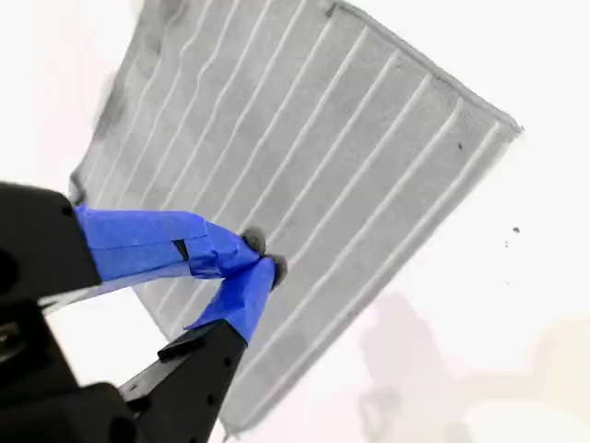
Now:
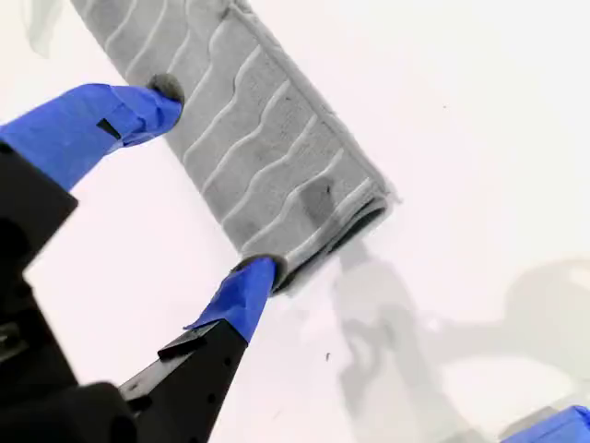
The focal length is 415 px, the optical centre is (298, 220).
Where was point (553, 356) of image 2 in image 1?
out of view
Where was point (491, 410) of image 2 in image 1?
out of view
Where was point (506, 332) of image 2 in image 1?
out of view
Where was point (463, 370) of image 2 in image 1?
out of view
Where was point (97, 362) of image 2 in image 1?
out of view
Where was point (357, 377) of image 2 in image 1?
out of view
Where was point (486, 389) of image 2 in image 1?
out of view
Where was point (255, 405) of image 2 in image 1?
out of view
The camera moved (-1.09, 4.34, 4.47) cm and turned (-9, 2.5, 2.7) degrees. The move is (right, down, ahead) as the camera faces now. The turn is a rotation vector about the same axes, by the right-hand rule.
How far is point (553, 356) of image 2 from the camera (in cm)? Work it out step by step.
Same point in image 1: out of view, so can't triangulate
Depth by eye: about 18.8 cm
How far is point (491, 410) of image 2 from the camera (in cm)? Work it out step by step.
Same point in image 1: out of view, so can't triangulate
Depth by eye: about 20.0 cm
